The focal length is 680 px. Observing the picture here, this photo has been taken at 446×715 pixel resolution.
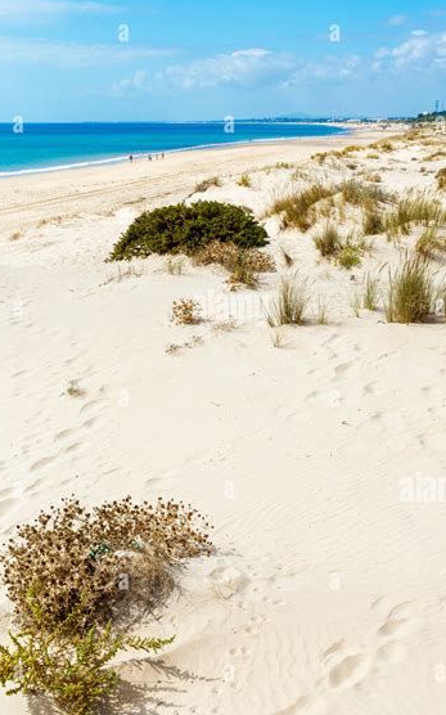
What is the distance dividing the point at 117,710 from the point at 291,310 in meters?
5.11

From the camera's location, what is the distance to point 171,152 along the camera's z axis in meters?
66.3

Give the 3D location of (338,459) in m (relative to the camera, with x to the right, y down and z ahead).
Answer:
(0.87, 0.77, 5.14)

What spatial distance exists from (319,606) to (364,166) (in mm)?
25305

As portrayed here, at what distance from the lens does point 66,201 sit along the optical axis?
26.2 m

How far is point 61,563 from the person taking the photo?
367cm

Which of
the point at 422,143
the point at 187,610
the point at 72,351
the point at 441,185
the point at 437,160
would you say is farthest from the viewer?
the point at 422,143

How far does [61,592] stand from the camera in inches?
140

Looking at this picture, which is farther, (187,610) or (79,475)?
(79,475)

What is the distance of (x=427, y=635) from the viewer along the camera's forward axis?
11.4ft

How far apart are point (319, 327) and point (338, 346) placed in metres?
0.61

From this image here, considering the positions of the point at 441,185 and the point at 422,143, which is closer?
the point at 441,185

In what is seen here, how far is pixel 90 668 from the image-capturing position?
126 inches

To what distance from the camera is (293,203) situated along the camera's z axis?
15.1 m

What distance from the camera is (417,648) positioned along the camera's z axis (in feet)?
11.2

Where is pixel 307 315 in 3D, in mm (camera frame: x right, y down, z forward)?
(989, -488, 7934)

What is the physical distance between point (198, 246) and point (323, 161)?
15.4 meters

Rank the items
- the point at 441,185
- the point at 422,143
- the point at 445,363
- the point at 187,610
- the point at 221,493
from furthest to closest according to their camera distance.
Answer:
the point at 422,143, the point at 441,185, the point at 445,363, the point at 221,493, the point at 187,610

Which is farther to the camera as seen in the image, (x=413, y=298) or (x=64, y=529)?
(x=413, y=298)

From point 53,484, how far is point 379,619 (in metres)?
2.56

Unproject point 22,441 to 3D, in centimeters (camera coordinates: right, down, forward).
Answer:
(-170, 71, 581)

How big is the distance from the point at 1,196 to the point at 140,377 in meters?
24.2

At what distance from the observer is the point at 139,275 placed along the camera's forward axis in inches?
437
